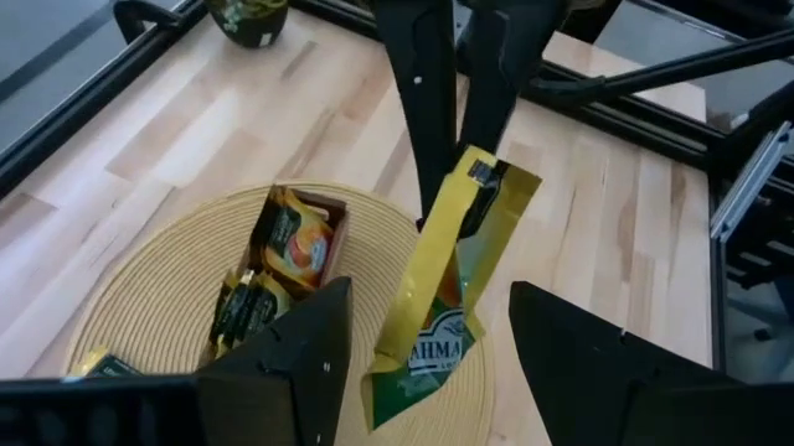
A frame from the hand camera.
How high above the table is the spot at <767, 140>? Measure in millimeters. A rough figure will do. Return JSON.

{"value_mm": 82}

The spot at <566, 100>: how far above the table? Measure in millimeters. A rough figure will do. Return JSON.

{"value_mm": 22}

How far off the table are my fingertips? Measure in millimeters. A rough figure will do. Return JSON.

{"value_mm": 281}

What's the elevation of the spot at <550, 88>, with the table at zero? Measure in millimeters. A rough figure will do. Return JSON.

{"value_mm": 25}

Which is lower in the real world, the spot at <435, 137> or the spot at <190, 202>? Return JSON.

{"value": "spot at <190, 202>"}

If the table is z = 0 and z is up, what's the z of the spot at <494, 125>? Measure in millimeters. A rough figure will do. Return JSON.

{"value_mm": 315}

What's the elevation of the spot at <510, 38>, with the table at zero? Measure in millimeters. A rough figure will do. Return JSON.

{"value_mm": 329}

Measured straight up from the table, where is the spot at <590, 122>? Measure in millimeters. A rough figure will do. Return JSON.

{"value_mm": 0}

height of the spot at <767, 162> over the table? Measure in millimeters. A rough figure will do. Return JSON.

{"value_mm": 69}

